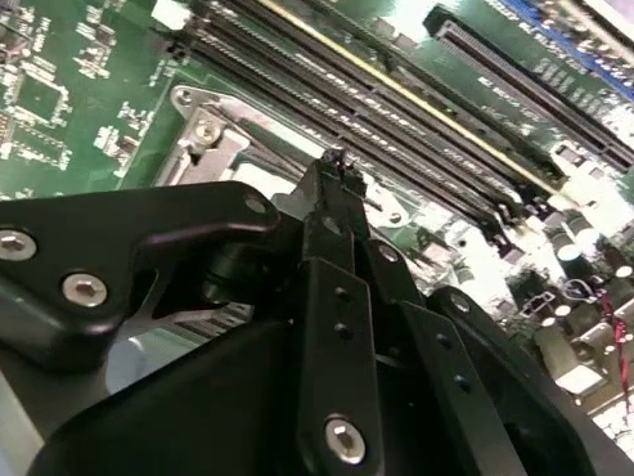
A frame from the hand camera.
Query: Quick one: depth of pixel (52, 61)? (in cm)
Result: Looks like 17.0 centimetres.
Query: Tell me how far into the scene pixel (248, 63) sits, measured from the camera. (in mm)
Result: It's 169 millimetres away.
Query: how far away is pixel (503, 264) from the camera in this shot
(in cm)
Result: Approximately 22.3 centimetres.
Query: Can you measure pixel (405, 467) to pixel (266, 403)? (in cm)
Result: approx 2.2 centimetres
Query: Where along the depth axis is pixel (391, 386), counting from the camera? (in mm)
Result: Roughly 89 millimetres.
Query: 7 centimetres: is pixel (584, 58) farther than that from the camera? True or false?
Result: True.
